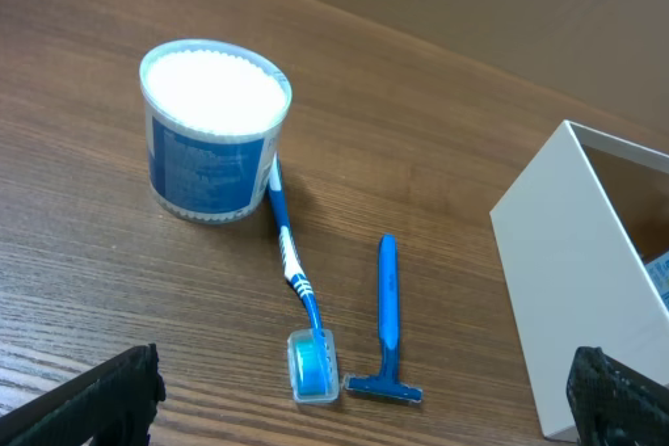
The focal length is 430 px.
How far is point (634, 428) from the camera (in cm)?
7.3
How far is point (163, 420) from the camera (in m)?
0.19
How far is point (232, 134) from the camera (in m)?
0.22
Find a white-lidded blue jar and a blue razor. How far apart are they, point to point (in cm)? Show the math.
White-lidded blue jar: at (215, 91), depth ~ 23.2 cm
Blue razor: at (382, 386), depth ~ 22.9 cm
Offset in the image plane ~ 18.4 cm
Depth offset = 23.2 - 22.9 = 0.3 cm
Total distance = sqrt(offset in the image plane**2 + depth offset**2) = sqrt(18.4**2 + 0.3**2) = 18.4 cm
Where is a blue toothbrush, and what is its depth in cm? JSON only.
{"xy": [311, 353], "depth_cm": 22.7}
